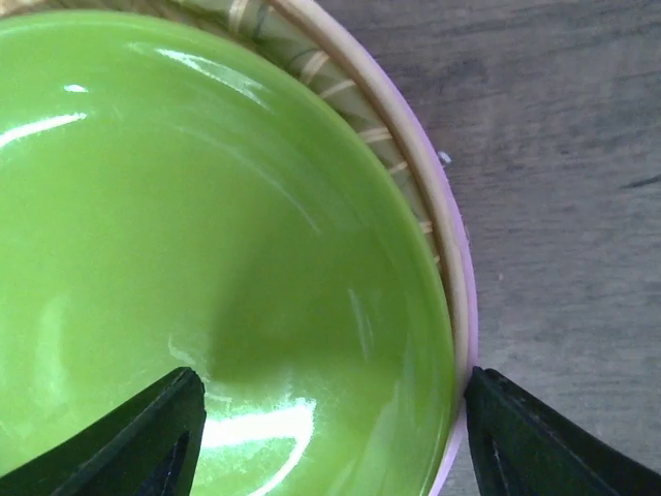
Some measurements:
Pixel (156, 273) lies at roughly 10.3 centimetres from the camera.
The camera sees pixel (521, 318) at a depth of 12.1 centimetres.
Measured point to point, pixel (461, 249) and pixel (156, 273) are 7.5 centimetres apart.
The distance from the camera to pixel (358, 432) comes out to 10.1 centimetres.
Measured from the camera, pixel (389, 384) is 9.7 centimetres away.
In camera coordinates, pixel (338, 382) has a depth of 10.1 centimetres.
Straight-line distance, pixel (521, 318) to pixel (483, 116): 6.1 centimetres.
Pixel (461, 249) and pixel (483, 116) differ in depth, and the closer of them is pixel (461, 249).
